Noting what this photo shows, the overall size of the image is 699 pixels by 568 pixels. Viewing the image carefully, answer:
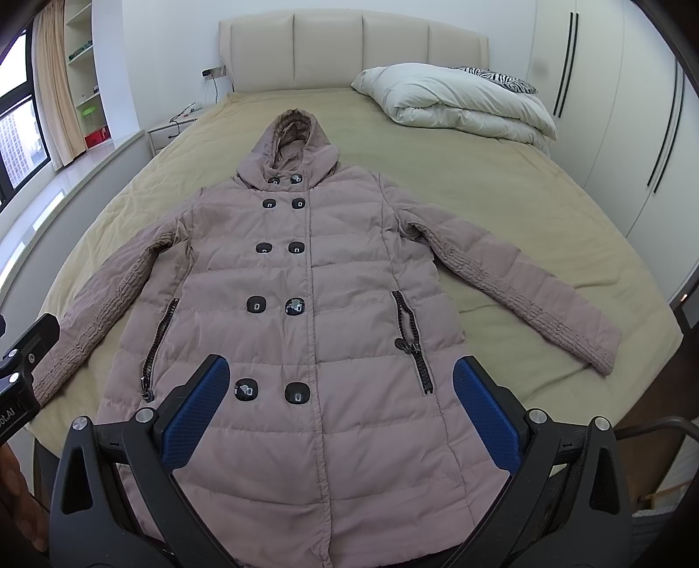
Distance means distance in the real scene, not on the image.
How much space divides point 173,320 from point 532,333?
21.65 inches

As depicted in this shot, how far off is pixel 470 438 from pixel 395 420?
92 mm

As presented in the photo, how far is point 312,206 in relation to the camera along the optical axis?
1.677ft

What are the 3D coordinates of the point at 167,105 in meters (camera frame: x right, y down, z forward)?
(-1.520, -1.548, 1.584)

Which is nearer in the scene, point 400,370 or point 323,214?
point 400,370

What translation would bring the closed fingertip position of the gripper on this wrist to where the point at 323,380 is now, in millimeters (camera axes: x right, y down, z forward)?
(-22, 72, 157)

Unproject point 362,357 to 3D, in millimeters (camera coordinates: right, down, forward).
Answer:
(24, 87, 310)

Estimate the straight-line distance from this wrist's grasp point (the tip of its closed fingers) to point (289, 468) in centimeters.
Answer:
17.7

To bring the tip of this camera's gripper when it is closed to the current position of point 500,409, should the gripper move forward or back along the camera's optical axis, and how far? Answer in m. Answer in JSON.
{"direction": "back", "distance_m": 0.060}

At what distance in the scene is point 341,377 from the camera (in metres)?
0.290

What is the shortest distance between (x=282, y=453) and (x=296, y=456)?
0.049 feet

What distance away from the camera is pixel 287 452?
0.743 ft

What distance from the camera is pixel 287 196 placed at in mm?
527

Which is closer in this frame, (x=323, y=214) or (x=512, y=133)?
(x=323, y=214)

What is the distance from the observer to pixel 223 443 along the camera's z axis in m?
0.225

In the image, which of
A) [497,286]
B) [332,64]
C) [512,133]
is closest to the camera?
[497,286]

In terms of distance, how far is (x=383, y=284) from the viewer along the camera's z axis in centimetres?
38.9

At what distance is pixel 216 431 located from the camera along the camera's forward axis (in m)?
0.233

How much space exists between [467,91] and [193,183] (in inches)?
45.45

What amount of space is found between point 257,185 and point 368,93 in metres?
1.243

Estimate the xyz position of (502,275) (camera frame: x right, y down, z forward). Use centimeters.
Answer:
(27.7, -1.3, 41.0)

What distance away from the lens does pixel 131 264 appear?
14.59 inches

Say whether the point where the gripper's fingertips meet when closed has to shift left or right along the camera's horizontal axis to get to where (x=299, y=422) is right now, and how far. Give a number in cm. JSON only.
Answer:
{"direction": "left", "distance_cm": 4.5}

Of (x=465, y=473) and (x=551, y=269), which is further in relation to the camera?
(x=551, y=269)

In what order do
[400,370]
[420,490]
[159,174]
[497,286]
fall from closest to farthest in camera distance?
1. [420,490]
2. [400,370]
3. [497,286]
4. [159,174]

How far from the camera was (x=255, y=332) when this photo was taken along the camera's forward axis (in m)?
0.323

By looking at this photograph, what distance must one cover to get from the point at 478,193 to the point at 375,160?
0.307 meters
